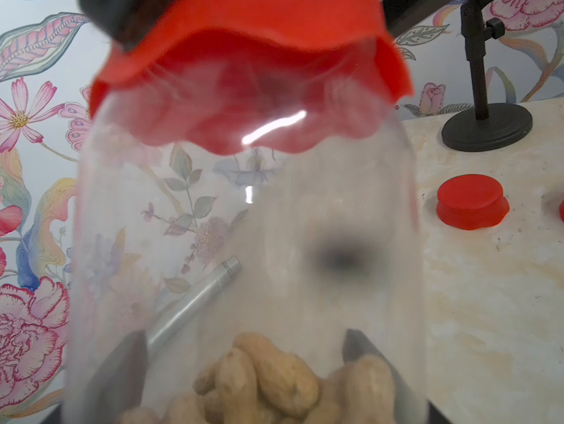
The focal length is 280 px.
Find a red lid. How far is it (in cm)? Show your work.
Position in the image: (473, 203)
Edges: (466, 174), (476, 228)
Size in the image = √((476 − 466)² + (228 − 174)²) = 55 px
Physical size ≈ 6.9 cm
Depth = focal length × physical size ÷ size in the image = 280 × 6.9 ÷ 55 = 35.1 cm
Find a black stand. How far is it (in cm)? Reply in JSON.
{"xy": [487, 127], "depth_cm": 43.9}
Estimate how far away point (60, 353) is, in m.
0.387
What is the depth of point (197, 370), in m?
0.301
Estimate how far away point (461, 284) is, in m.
0.302
